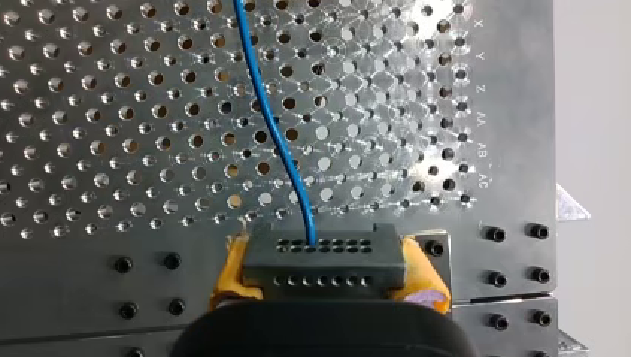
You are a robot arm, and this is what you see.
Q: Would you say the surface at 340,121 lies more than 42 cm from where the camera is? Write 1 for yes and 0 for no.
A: 0
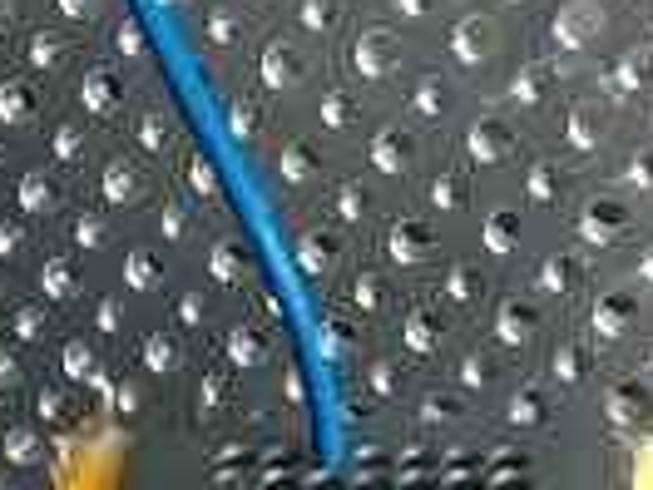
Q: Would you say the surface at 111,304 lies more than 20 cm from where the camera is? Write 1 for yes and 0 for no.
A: 1
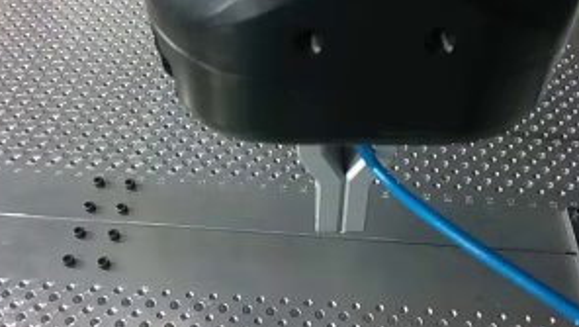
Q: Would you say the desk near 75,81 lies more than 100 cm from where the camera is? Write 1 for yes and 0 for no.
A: 0
